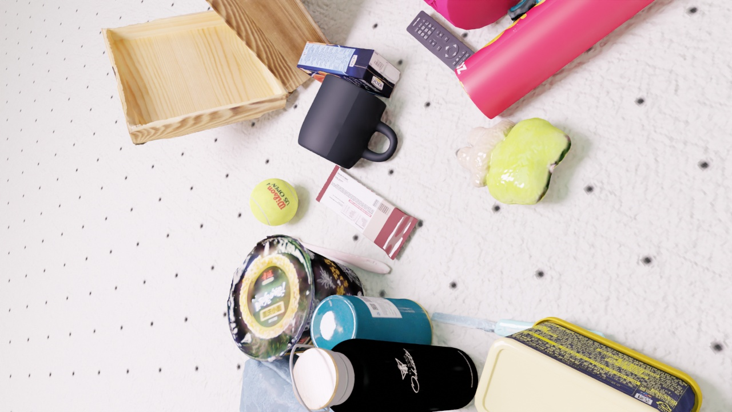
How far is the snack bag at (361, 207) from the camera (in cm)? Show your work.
Endpoints: (324, 184), (406, 240)
Physical size ≈ 12.4 cm
Size in pixels = √((406 − 324)² + (240 − 184)²) = 99 px
Focal length ≈ 520 px
Depth = focal length × physical size ÷ size in pixels = 520 × 12.4 ÷ 99 = 65.1 cm
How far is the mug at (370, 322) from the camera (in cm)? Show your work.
Endpoints: (309, 325), (430, 320)
Physical size ≈ 12.3 cm
Size in pixels = √((430 − 309)² + (325 − 320)²) = 121 px
Depth = focal length × physical size ÷ size in pixels = 520 × 12.3 ÷ 121 = 52.9 cm
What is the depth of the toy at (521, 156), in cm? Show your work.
Endpoints: (457, 152), (568, 152)
Physical size ≈ 11.3 cm
Size in pixels = 568 − 457 = 111 px
Depth = focal length × physical size ÷ size in pixels = 520 × 11.3 ÷ 111 = 52.9 cm
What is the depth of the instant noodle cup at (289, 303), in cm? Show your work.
Endpoints: (240, 350), (347, 267)
Physical size ≈ 15.8 cm
Size in pixels = √((347 − 240)² + (350 − 267)²) = 135 px
Depth = focal length × physical size ÷ size in pixels = 520 × 15.8 ÷ 135 = 60.9 cm
